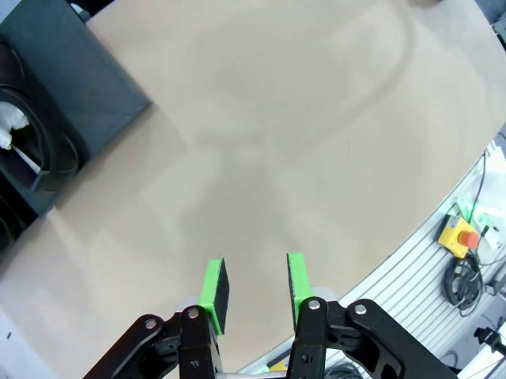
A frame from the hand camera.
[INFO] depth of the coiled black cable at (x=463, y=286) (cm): 57
